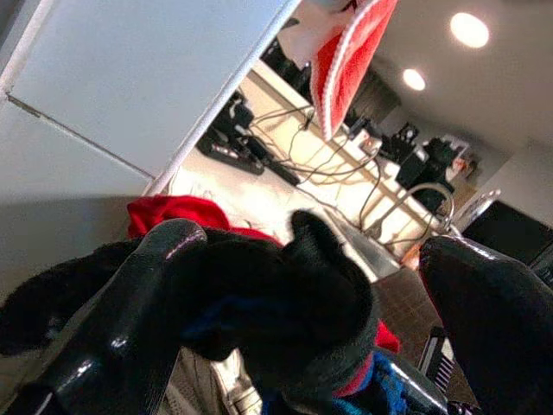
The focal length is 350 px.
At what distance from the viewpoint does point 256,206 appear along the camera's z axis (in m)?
0.679

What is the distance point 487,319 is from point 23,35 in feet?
0.953

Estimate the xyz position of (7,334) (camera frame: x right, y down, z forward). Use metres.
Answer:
(-0.062, 0.028, 0.078)

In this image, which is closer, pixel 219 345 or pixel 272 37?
pixel 219 345

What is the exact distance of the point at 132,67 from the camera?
258 mm

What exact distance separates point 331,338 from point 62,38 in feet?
0.858

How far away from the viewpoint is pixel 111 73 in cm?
25.5

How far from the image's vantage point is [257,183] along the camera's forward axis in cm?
78.8

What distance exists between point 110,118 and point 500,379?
0.288 metres

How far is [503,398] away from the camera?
0.069 meters

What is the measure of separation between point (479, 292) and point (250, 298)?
0.053 m

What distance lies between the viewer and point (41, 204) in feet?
0.950

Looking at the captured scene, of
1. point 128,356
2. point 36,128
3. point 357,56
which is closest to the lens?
point 128,356

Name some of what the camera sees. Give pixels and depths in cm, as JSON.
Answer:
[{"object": "bunched dark sock", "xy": [276, 295], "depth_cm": 8.7}]

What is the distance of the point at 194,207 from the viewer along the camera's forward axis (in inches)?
12.32

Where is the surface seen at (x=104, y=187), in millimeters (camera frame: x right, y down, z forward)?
(-152, -19, 300)

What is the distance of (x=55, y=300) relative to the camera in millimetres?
87

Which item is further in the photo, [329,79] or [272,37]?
[329,79]
